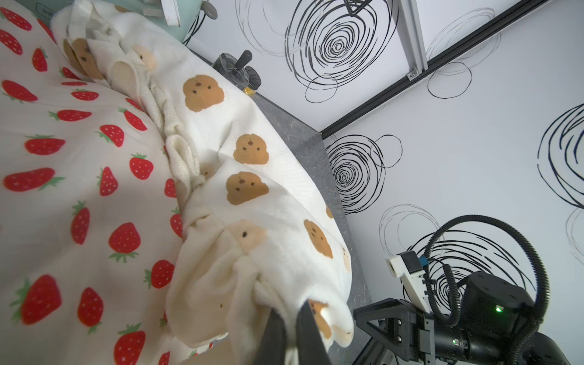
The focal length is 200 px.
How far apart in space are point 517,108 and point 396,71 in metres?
0.345

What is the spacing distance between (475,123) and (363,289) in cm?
59.8

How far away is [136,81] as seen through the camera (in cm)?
20.8

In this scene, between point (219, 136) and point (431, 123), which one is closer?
point (219, 136)

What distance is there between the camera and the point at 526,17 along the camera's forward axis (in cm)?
57.8

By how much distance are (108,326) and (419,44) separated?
79.7 centimetres

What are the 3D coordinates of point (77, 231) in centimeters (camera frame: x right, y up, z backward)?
(-12.0, -2.5, -11.4)

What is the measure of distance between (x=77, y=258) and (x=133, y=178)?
6.0 centimetres

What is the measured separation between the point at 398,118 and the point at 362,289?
0.589 m

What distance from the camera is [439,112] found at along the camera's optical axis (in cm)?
68.4

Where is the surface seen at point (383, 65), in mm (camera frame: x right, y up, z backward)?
(309, 367, -674)

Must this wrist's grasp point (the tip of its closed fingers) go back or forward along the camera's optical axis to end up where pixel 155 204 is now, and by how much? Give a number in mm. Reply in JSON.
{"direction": "forward", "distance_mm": 63}

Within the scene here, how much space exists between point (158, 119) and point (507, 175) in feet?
2.677

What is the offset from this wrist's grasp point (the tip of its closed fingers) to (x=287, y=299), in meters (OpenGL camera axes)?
(-0.001, 0.009, 0.016)

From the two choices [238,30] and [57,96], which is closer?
[57,96]

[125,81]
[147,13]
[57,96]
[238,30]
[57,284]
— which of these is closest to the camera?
[57,284]

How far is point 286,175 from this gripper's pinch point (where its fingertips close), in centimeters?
15.2

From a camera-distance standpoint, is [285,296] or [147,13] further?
[147,13]

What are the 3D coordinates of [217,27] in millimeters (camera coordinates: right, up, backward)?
(-165, 335, -465)

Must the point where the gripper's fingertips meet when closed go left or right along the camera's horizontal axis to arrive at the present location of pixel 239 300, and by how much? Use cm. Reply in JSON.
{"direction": "left", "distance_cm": 2.0}

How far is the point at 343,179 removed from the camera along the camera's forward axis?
2.867 ft

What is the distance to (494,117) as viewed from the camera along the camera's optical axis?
23.39 inches

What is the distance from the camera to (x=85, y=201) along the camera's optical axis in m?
0.122

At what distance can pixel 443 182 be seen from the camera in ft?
2.142

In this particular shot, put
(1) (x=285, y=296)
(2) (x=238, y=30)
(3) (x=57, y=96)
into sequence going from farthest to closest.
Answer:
(2) (x=238, y=30) > (3) (x=57, y=96) > (1) (x=285, y=296)

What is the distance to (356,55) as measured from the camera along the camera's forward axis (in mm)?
618

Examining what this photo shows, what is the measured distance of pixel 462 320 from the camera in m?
0.300
